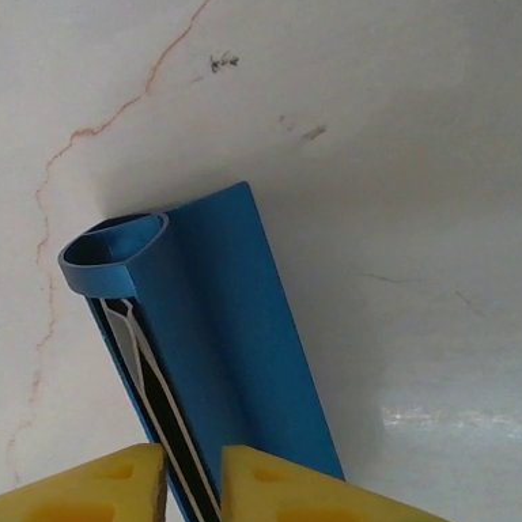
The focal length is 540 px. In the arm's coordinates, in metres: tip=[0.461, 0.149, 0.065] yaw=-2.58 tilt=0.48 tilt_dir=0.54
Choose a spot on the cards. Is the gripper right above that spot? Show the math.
Cards: at (216, 303)
Spot straight below the gripper: (273, 352)
Gap right in the picture ≈ -0.013 m
Gap up in the picture ≈ 0.012 m
Picture right, in the arm's axes = (cos(yaw), sin(yaw)) = (cos(-2.58), sin(-2.58)) = (-0.846, -0.533)
Picture up, in the arm's axes = (-sin(yaw), cos(yaw)) = (0.533, -0.846)
Move = gap right × picture right + gap up × picture up = -0.013 × (-0.846, -0.533) + 0.012 × (0.533, -0.846) = (0.017, -0.003) m
Goal = tip + move = (0.461, 0.149) + (0.017, -0.003) = (0.478, 0.146) m
Length of the move = √(0.017² + (-0.003)²) = 0.017 m
Lined up (within 0.02 m)? 0.017 < 0.02, so yes
